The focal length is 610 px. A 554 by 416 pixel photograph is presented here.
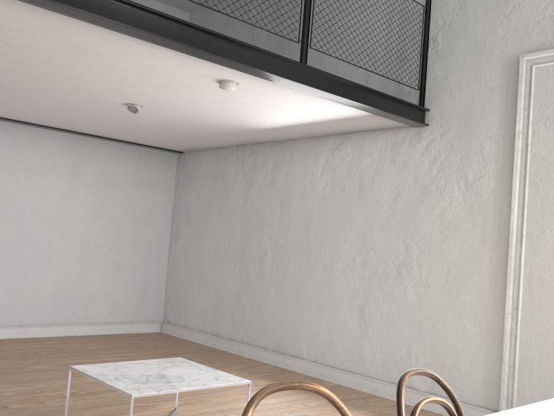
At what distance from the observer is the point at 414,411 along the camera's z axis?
1820 millimetres

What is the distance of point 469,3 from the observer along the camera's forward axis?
17.2 feet

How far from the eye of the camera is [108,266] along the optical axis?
7.88 meters

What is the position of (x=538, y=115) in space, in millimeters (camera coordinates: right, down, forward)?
(2015, -711, 4654)

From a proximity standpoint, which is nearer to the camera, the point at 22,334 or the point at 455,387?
the point at 455,387

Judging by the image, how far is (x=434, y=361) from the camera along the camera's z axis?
5.12 meters

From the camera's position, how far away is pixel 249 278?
709 centimetres

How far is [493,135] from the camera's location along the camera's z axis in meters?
4.93

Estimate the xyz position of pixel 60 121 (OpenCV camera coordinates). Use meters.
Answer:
(-2.37, -0.95, 6.83)

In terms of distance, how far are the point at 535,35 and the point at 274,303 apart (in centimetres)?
372

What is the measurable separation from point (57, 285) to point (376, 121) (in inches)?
173

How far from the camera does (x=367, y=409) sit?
5.00 meters

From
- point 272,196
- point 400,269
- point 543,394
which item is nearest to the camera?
point 543,394

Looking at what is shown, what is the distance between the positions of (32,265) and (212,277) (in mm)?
2099

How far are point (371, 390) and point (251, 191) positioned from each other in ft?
9.03

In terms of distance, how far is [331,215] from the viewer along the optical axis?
20.4 ft

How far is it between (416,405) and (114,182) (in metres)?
6.65

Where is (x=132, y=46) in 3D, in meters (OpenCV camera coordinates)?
(-0.91, -1.02, 3.91)

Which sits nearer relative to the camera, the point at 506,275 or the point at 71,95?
the point at 506,275

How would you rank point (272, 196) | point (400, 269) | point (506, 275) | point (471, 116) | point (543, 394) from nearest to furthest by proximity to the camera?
1. point (543, 394)
2. point (506, 275)
3. point (471, 116)
4. point (400, 269)
5. point (272, 196)

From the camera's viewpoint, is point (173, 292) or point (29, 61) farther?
point (173, 292)

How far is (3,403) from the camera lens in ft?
14.7

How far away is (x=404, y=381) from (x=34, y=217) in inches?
249
